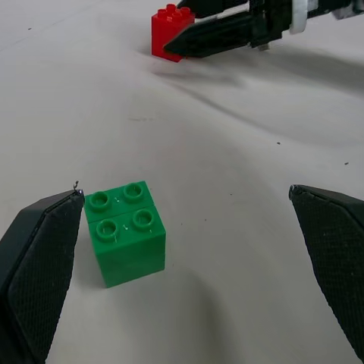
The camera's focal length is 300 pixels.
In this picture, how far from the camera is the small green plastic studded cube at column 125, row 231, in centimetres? 13.1 centimetres
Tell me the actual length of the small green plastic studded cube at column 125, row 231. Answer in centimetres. 4.7 centimetres
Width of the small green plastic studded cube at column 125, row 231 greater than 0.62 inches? yes
